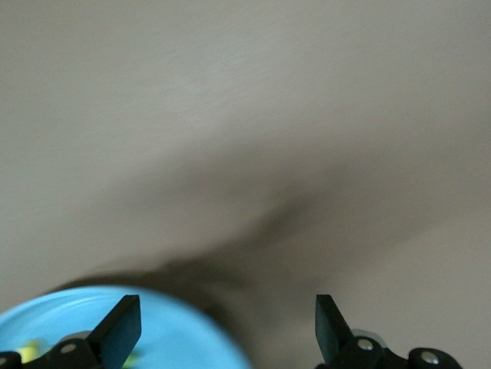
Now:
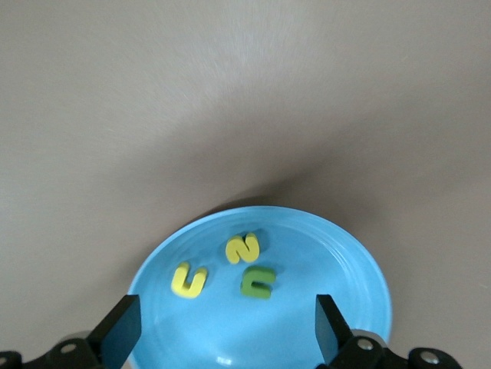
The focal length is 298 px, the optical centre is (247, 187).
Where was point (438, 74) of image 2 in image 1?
[313, 152]
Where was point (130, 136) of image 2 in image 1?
out of view
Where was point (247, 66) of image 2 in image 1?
[108, 135]
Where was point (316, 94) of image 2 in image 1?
[183, 166]
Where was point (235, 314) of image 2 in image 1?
out of view
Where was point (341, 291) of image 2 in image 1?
out of view
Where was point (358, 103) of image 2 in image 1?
[229, 177]
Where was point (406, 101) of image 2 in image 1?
[281, 177]
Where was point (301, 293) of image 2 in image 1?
out of view
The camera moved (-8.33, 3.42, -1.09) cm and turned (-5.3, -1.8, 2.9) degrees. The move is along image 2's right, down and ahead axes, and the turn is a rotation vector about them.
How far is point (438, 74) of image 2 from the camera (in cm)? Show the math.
Same point in image 1: (313, 152)
Lens distortion: small
Without the rotation = (313, 152) rotated by (5.3, 1.8, -2.9) degrees = (321, 120)
Shift in x = 321 − 438 = -117 px
Pixels from centre = 321 − 247 = 74 px
Depth = (focal length × move right − pixels from centre × move ahead) / shift = (298 × (-8.33) − 74 × (-1.09)) / (-117) = (-2482.34 − (-80.66)) / (-117) = -2401.68 / (-117) = 20.5 cm
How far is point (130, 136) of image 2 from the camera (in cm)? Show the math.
Same point in image 1: out of view, so can't triangulate
Depth by eye ≈ 20.5 cm
